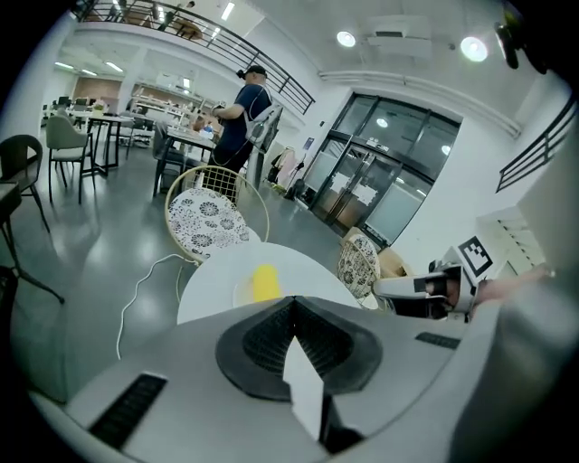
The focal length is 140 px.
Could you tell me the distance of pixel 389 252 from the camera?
227.7cm

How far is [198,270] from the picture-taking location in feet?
0.796

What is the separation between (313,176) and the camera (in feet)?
14.407

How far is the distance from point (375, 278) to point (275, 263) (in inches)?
20.86

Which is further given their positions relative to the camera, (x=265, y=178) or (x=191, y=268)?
(x=265, y=178)

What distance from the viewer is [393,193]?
9.598 ft

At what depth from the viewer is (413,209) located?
260.2 cm

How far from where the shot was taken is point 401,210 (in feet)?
9.189

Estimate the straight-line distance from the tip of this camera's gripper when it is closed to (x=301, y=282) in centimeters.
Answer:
30.2

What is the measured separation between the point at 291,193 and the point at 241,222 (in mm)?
3660

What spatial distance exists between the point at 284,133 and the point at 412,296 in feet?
20.175

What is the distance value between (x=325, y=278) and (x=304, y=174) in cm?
453.4

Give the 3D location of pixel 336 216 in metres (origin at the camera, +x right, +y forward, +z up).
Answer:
(1.302, 3.860, 0.416)

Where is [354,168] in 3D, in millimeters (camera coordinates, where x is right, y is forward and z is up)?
(1814, 3556, 1799)

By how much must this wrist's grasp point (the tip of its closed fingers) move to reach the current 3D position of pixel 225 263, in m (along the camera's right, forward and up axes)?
(-0.162, 0.190, -0.024)

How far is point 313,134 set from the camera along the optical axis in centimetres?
408.3

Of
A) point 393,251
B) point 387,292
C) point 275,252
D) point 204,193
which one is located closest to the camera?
point 387,292

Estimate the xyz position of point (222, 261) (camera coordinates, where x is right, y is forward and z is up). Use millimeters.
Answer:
(-162, 298, -73)

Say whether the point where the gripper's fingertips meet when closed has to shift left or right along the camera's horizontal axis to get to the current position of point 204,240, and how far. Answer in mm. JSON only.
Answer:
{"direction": "left", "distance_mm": 371}

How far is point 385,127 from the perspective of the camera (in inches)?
114.27

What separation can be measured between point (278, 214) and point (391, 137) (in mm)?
3757

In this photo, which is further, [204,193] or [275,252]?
[204,193]

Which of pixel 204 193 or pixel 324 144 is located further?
pixel 324 144

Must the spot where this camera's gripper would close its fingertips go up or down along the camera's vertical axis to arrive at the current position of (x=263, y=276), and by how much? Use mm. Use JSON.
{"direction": "down", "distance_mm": 39}

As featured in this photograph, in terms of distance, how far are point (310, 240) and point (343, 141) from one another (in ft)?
11.400

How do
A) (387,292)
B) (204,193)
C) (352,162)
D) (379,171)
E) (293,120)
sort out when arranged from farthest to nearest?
(293,120) → (352,162) → (379,171) → (204,193) → (387,292)

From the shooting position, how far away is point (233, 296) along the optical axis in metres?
0.248
